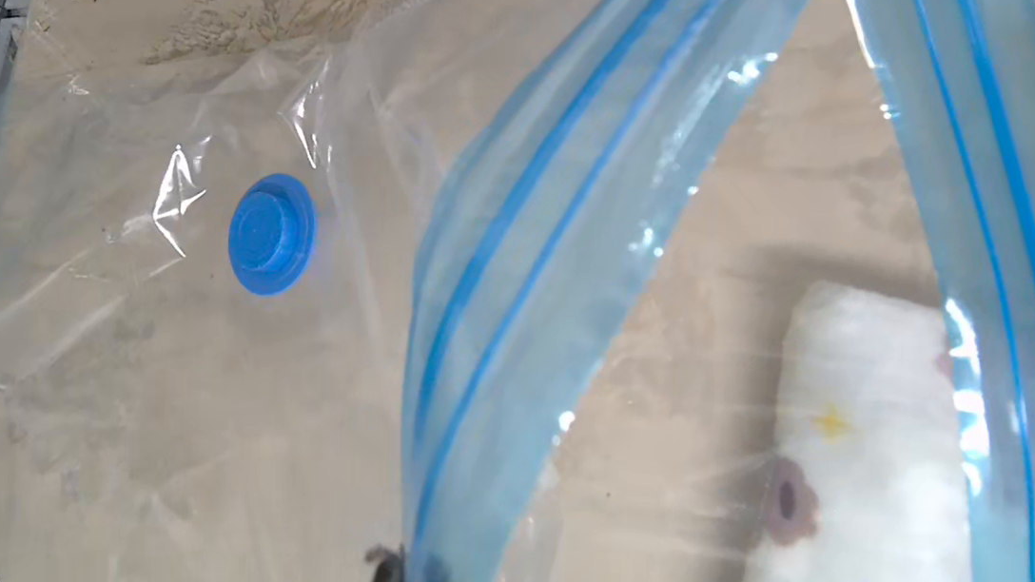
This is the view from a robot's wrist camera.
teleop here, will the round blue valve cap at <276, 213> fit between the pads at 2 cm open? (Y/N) N
